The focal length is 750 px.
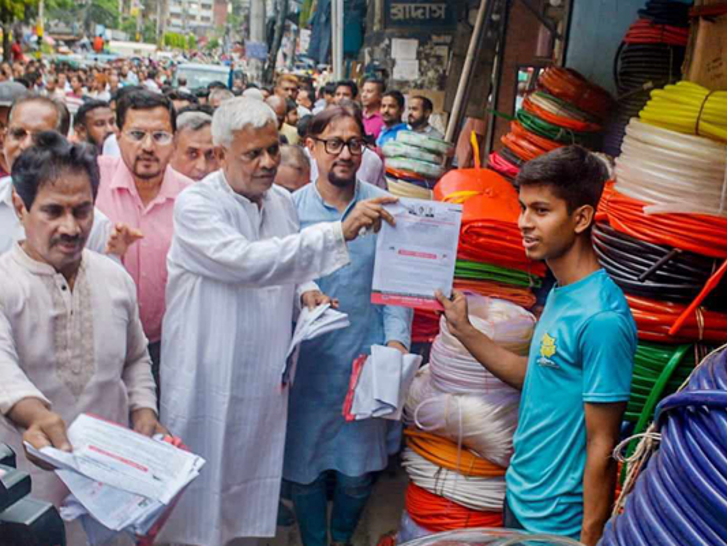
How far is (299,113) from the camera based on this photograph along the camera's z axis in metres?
9.48

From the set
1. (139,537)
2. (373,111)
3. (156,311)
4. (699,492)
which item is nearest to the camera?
(699,492)

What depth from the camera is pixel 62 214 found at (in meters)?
2.17

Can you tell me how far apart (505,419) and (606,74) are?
3974mm

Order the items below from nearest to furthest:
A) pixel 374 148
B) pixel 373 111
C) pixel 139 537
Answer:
pixel 139 537
pixel 374 148
pixel 373 111

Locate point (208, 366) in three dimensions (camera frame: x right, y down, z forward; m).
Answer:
(-0.61, 0.37, 2.90)

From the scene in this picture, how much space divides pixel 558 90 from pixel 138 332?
2.66m

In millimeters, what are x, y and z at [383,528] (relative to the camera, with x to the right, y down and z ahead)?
(103, 1301, 3798)

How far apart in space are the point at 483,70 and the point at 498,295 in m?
6.00

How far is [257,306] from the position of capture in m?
2.93

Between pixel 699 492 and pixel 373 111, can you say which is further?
pixel 373 111

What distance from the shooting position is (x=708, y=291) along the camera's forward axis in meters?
2.54

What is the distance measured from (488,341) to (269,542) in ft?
5.60

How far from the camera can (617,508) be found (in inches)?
49.0

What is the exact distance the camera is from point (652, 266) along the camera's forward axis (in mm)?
2587

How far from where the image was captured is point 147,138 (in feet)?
12.0

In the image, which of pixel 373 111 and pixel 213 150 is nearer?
pixel 213 150

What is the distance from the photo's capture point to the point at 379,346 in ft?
9.62

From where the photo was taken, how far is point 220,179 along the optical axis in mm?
2925

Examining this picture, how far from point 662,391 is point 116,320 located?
1.83 metres

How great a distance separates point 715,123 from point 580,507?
1339mm

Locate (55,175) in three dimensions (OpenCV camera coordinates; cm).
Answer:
(-91, -29, 215)

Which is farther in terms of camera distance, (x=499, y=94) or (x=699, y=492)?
(x=499, y=94)
